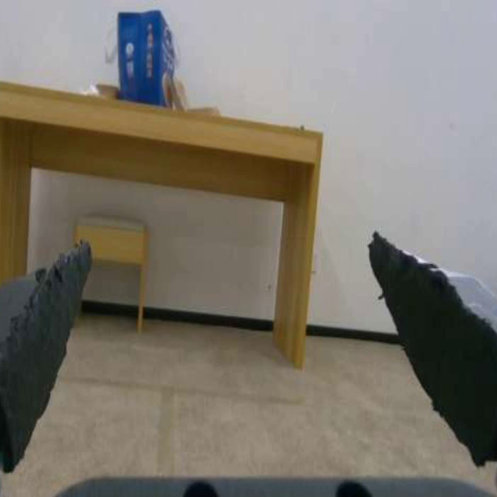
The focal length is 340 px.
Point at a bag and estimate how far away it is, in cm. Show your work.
Position in the image: (146, 51)
Edge pixels: (118, 60), (174, 59)
Apparent size = √((174 - 118)² + (60 - 59)²) = 56 px
Real size ≈ 25.6 cm
Depth = focal length · real size / apparent size = 340 · 25.6 / 56 = 155.4 cm
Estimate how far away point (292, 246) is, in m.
1.675
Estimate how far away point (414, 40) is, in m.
1.940
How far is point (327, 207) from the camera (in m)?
1.970
